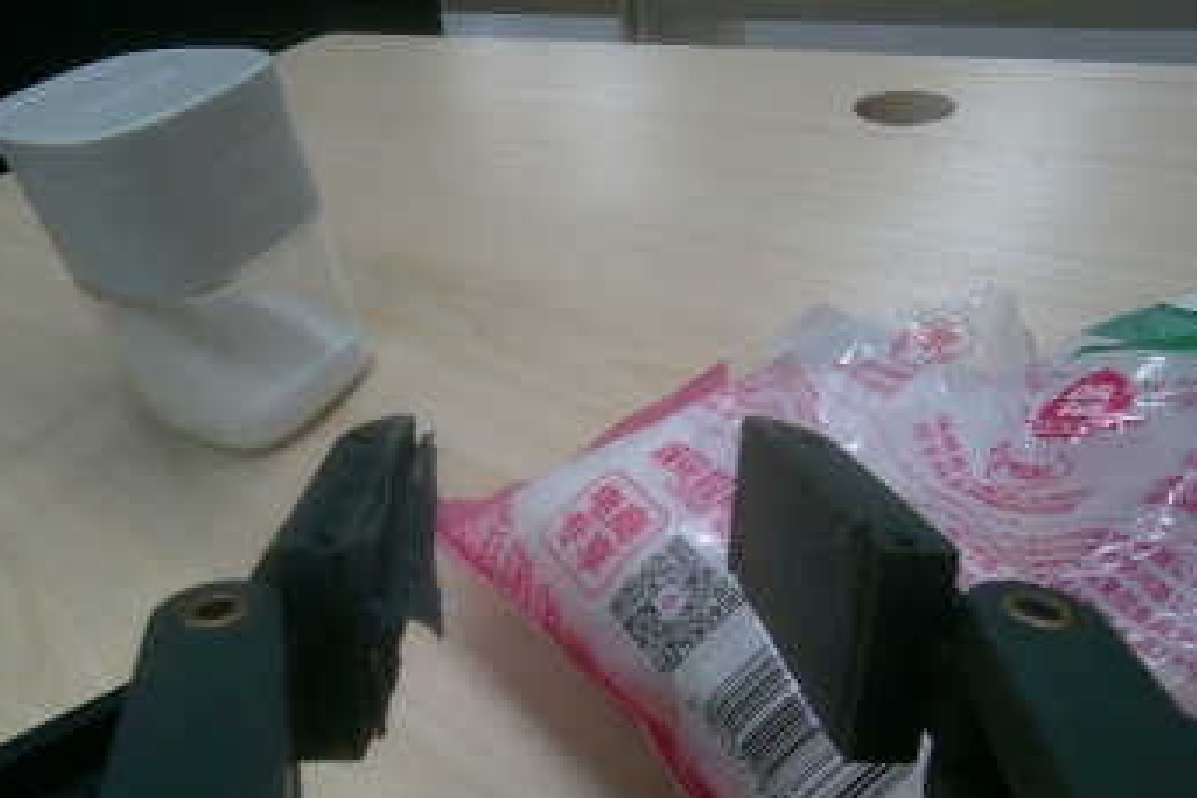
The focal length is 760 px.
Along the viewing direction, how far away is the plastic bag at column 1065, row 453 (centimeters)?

Depth: 18.0 cm.

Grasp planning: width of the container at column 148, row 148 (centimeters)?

8.0 cm, roughly.

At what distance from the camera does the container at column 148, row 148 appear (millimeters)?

It's about 199 mm away.

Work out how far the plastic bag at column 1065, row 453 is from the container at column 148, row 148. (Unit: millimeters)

Around 241 mm.

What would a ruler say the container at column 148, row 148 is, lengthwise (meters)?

I'd guess 0.138 m.

